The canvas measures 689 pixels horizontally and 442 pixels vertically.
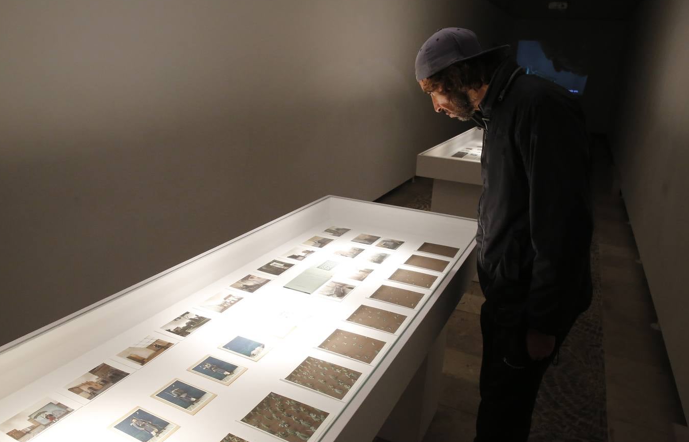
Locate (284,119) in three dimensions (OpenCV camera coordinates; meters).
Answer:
(-0.48, -0.82, 3.85)

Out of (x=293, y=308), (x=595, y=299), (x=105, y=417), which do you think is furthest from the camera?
(x=595, y=299)

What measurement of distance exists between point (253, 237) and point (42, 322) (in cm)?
117

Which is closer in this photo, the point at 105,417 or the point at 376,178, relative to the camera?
the point at 105,417

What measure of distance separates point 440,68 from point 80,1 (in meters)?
1.73

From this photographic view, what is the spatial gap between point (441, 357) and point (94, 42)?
2.26 m

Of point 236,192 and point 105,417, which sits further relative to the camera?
point 236,192

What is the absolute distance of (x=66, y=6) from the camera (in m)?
2.10

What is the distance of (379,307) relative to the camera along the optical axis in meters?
1.57

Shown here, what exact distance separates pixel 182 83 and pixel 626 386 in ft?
10.2

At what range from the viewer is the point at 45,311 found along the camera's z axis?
223 cm

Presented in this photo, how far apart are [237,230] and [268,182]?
19.8 inches

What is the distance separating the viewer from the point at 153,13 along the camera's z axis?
8.27ft

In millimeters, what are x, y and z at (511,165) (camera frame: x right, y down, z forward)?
(496, -167, 1418)

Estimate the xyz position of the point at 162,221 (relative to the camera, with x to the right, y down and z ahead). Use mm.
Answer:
(-1066, 0, 2767)

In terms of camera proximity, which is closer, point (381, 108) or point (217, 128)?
point (217, 128)

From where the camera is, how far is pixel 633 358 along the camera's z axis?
3.00 m

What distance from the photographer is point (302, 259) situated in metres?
1.96

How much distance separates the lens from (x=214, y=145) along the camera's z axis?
121 inches

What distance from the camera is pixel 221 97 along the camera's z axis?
3114mm

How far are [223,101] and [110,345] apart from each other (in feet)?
7.03

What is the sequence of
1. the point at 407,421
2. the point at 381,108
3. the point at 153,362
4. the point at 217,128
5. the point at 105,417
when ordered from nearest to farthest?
1. the point at 105,417
2. the point at 153,362
3. the point at 407,421
4. the point at 217,128
5. the point at 381,108

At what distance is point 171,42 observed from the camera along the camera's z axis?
105 inches
